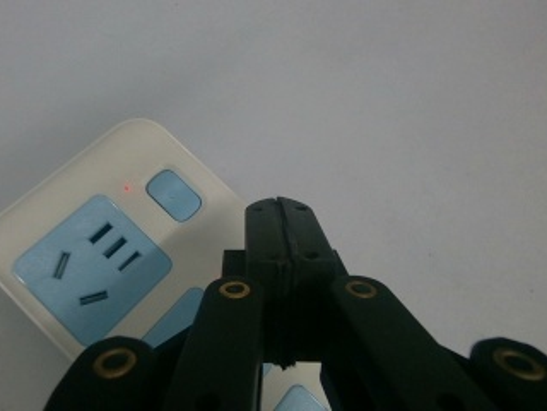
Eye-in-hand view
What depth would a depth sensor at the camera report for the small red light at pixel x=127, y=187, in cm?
around 11.6 cm
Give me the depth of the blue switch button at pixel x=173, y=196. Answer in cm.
around 12.0 cm
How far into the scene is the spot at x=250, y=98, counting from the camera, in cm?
around 17.6 cm
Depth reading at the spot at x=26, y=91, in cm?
around 14.7 cm
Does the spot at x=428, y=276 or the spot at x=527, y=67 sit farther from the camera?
the spot at x=527, y=67
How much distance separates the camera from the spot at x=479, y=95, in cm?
around 21.6 cm
